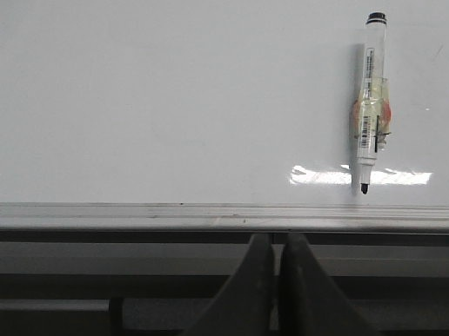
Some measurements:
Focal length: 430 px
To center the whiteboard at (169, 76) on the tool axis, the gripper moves 8.3 centimeters to the left and 0.2 centimeters up.
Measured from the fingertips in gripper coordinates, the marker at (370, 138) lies 6.9 centimeters to the right, 3.4 centimeters down and 19.3 centimeters forward.
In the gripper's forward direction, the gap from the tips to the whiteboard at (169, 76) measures 23.9 centimeters.
